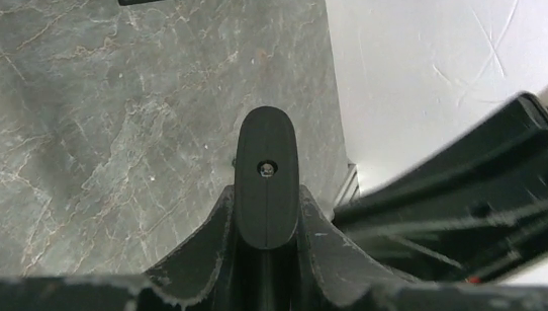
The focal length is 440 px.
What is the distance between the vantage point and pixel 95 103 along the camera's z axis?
0.870 feet

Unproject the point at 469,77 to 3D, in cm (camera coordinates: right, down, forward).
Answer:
(30.5, -12.2, 67.5)

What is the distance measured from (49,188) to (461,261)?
22.3cm

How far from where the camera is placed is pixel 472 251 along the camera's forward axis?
0.732 ft

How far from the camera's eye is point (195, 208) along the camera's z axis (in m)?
0.362

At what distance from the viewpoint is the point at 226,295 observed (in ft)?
0.242

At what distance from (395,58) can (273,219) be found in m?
0.663

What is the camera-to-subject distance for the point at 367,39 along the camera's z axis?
0.705m

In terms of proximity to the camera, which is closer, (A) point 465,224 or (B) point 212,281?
(B) point 212,281

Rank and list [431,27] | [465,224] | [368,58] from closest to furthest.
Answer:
1. [465,224]
2. [431,27]
3. [368,58]

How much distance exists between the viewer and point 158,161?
0.319 metres

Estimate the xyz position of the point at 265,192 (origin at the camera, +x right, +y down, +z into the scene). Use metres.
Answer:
(-0.002, 0.008, 0.096)

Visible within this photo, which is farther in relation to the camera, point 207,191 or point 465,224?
point 207,191

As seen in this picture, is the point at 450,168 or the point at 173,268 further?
the point at 450,168

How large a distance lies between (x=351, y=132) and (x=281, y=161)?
2.294ft

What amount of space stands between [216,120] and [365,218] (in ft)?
0.664

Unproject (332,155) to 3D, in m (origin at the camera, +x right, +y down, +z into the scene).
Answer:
(0.093, -0.001, 0.700)

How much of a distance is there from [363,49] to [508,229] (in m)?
0.549

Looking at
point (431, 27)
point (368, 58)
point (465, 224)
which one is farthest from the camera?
point (368, 58)

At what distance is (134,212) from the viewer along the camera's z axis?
0.977ft

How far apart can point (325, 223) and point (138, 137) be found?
223 mm

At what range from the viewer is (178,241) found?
341mm

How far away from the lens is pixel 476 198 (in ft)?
0.669
